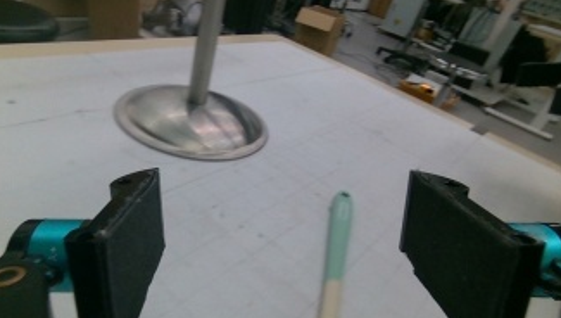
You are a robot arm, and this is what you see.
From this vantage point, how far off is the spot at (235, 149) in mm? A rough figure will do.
333 mm
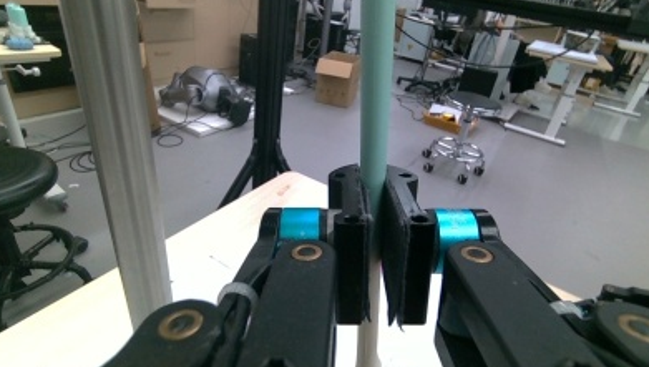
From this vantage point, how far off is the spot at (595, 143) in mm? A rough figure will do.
3028 mm
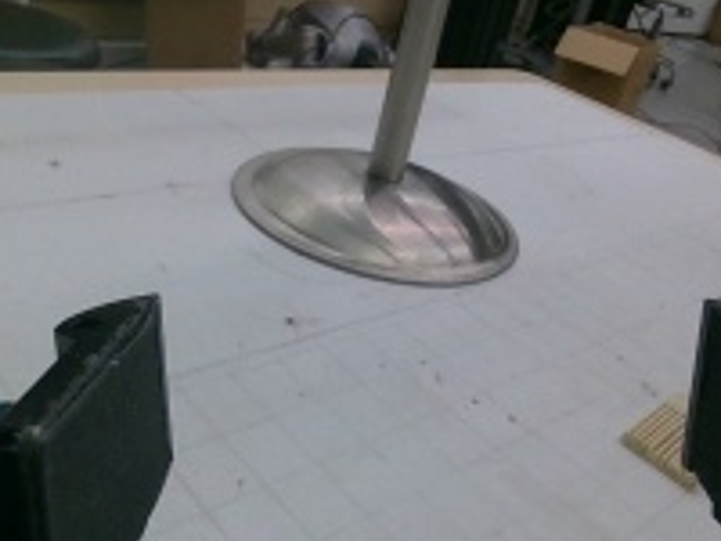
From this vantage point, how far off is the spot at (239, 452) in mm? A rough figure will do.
231 mm
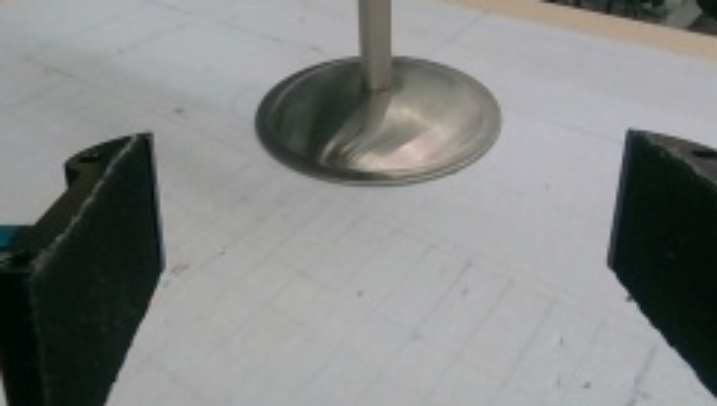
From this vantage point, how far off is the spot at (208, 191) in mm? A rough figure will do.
338 mm
